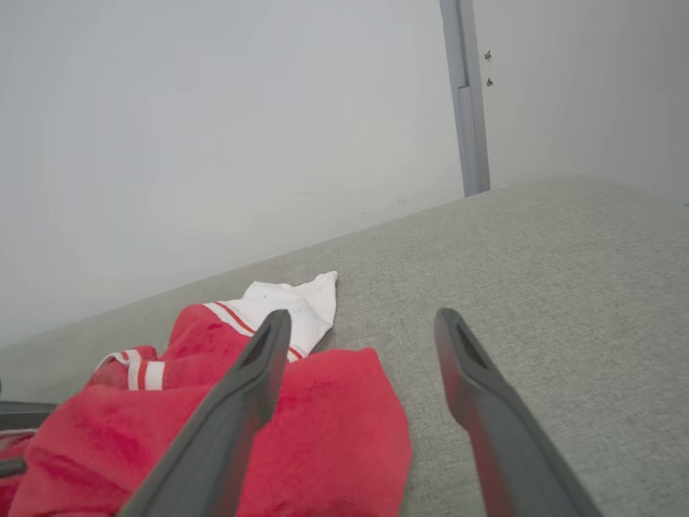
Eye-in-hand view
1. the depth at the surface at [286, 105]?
492 millimeters
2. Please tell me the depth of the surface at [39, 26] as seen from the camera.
417 millimeters
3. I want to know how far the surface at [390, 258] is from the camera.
334 millimeters
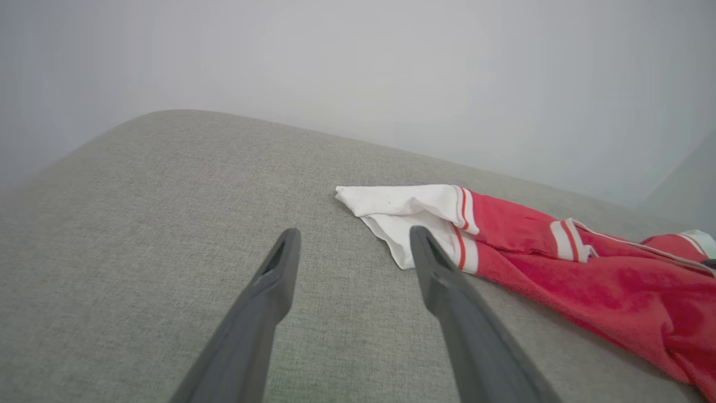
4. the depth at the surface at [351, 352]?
162 millimeters
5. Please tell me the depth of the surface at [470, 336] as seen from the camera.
64 millimeters
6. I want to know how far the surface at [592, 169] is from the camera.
575 millimeters
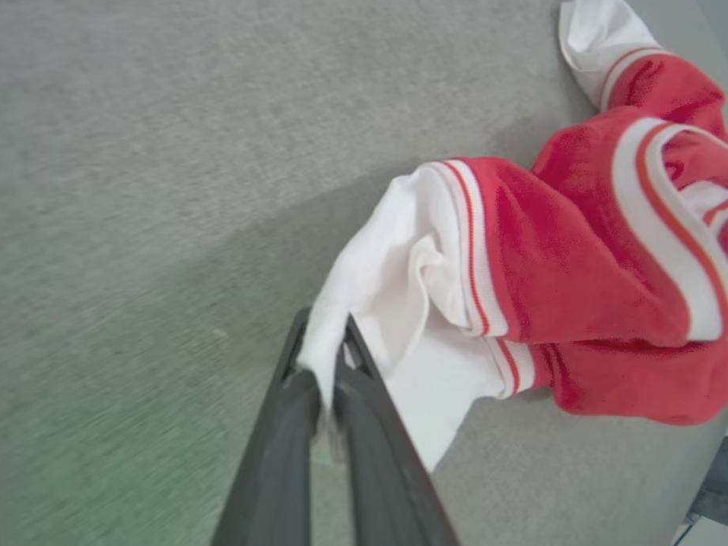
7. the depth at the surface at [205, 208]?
136 millimeters
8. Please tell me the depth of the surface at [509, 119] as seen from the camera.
220 millimeters
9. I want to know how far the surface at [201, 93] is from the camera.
144 millimeters
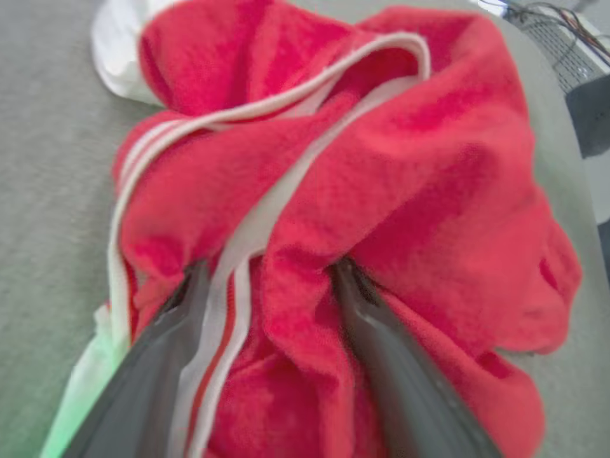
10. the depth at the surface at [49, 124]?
117 millimeters
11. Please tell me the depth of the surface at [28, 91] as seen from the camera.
120 millimeters
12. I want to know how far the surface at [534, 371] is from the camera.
142 millimeters
